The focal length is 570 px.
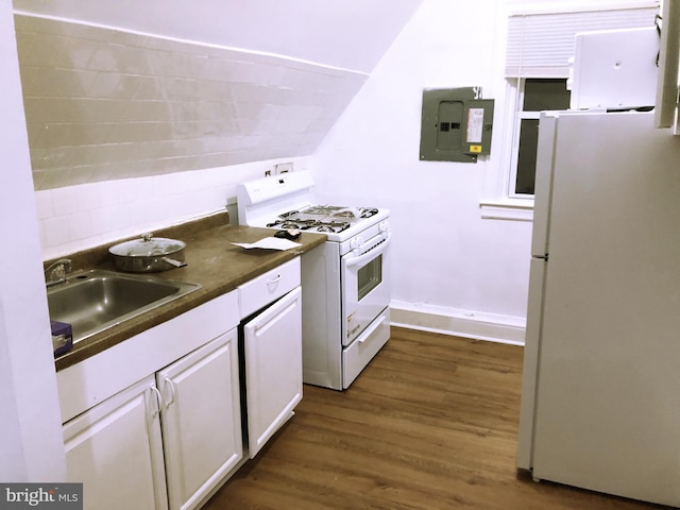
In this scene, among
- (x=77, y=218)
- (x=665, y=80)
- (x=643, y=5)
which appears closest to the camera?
(x=665, y=80)

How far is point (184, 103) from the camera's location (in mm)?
2398

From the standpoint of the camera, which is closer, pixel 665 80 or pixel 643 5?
pixel 665 80

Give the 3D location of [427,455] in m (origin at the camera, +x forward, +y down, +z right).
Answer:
(2.61, 0.92, 0.40)

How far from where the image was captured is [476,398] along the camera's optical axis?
10.2 feet

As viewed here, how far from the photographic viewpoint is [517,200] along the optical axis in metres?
3.70

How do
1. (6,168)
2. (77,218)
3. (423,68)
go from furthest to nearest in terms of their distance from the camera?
(423,68) → (77,218) → (6,168)

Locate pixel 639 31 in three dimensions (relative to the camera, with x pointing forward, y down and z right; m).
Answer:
(2.20, -0.87, 1.16)

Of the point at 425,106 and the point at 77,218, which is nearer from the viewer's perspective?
the point at 77,218

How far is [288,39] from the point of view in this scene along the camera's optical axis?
2.62m

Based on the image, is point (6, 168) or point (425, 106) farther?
point (425, 106)

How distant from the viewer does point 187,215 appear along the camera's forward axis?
2.91m

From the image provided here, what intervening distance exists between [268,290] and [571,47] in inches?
89.7

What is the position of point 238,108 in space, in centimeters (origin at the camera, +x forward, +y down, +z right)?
(278, -72, -50)

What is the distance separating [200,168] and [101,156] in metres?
0.73

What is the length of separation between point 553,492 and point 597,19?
2519 mm

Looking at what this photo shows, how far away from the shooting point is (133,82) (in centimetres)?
204

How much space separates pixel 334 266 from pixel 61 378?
1703 millimetres

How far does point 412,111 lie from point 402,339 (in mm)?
1545

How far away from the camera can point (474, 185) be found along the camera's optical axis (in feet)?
12.2

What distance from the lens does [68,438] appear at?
151 cm

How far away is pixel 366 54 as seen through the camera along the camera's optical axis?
11.5 feet

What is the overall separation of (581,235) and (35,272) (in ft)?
6.16
